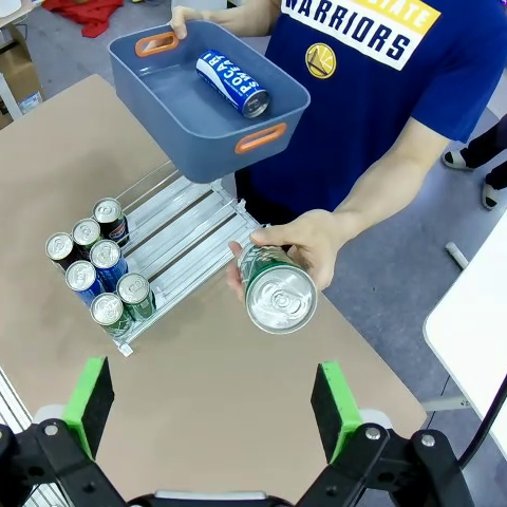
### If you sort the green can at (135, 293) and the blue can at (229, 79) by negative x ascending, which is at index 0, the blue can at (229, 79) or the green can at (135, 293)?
the blue can

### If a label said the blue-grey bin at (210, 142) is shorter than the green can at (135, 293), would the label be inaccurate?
yes

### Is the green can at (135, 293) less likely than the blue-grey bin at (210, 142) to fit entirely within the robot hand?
no

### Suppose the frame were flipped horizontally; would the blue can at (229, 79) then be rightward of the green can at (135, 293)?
no

